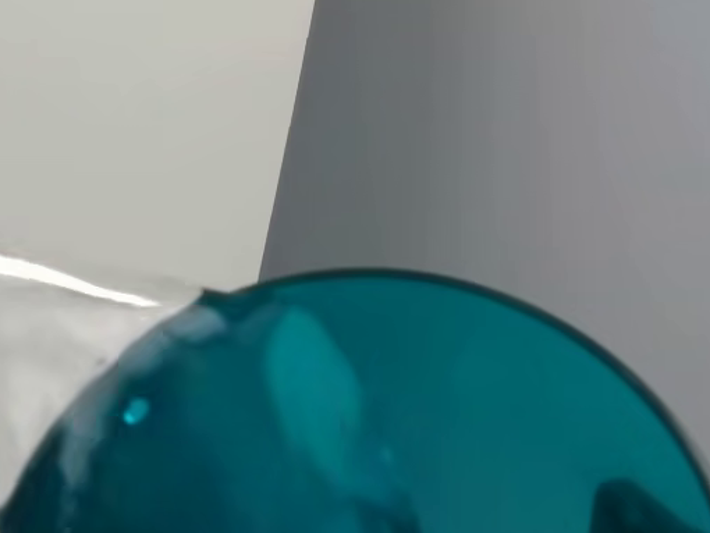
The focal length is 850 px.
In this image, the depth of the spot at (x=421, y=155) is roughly 47.0 cm.
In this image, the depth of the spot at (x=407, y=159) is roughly 47.4 cm.
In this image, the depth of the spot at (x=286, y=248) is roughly 50.0 cm.
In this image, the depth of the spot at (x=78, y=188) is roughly 28.3 cm.
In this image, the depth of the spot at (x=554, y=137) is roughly 44.2 cm.
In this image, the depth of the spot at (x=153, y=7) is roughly 30.2 cm.
